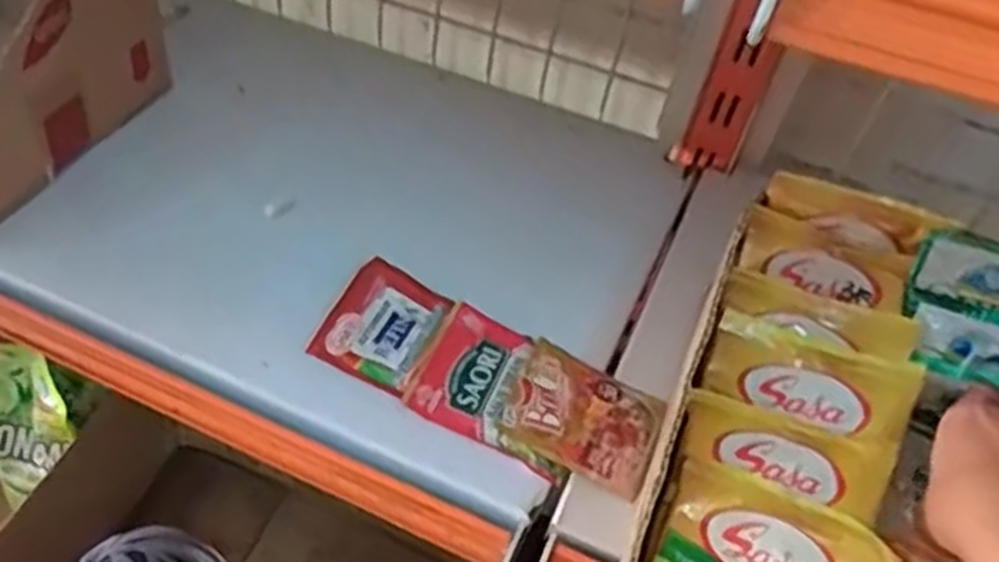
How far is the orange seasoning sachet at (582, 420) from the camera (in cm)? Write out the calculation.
Edge pixels: (511, 380), (651, 456)
True span ≈ 9.0 cm
Apparent span = sqrt((651 - 511)^2 + (456 - 380)^2) = 159 px
Focal length ≈ 900 px
Depth = focal length * true span / apparent span = 900 * 9.0 / 159 = 50.9 cm
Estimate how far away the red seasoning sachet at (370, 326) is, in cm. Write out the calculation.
Edge pixels: (408, 274), (348, 374)
True span ≈ 7.0 cm
Apparent span = sqrt((408 - 348)^2 + (374 - 274)^2) = 117 px
Depth = focal length * true span / apparent span = 900 * 7.0 / 117 = 53.8 cm
